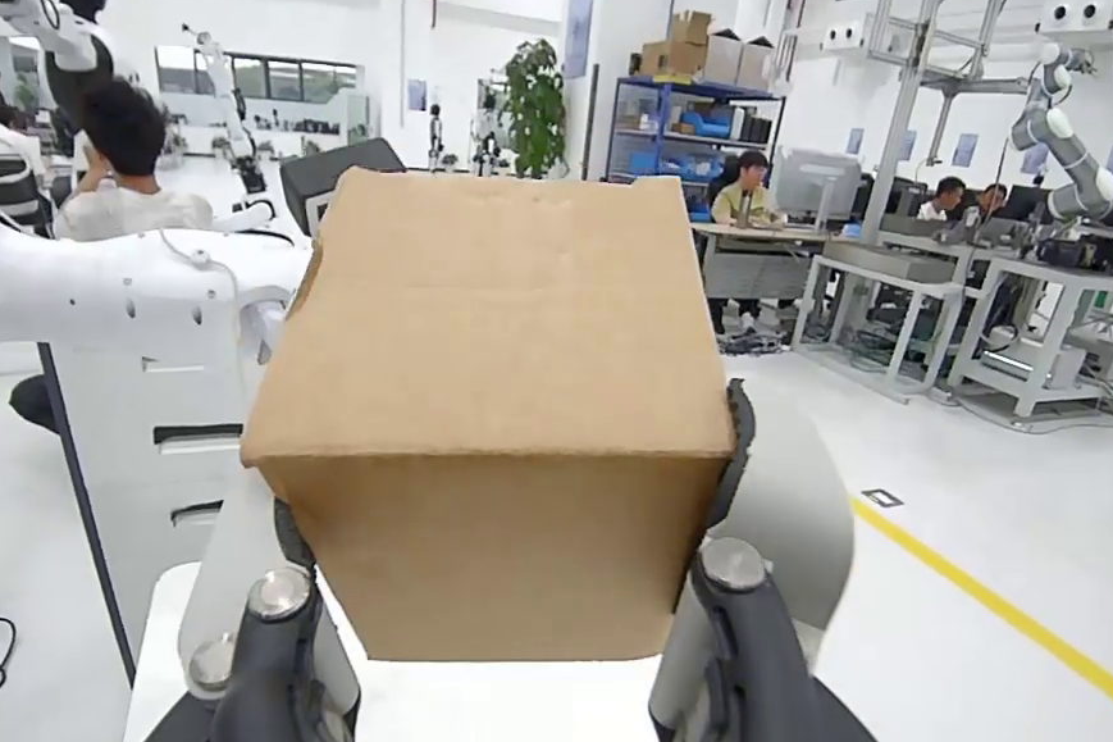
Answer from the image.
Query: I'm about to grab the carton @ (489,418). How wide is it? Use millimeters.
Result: 78 mm
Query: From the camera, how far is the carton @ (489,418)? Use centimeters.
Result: 9.9 cm
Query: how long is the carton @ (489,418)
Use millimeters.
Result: 113 mm
